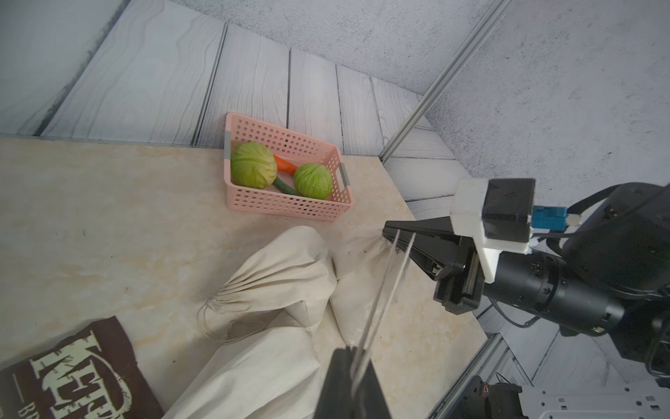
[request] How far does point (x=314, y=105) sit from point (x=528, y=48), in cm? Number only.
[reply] 59.6
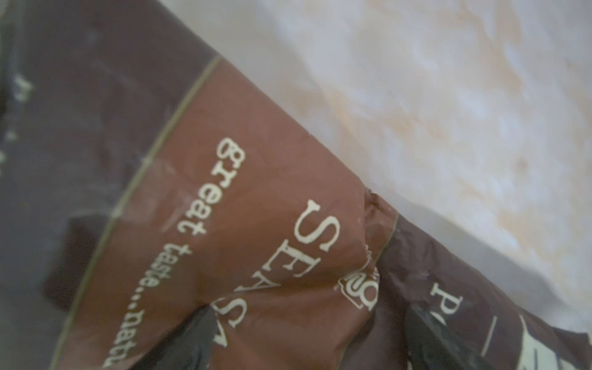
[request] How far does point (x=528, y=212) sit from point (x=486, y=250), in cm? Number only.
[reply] 3.0
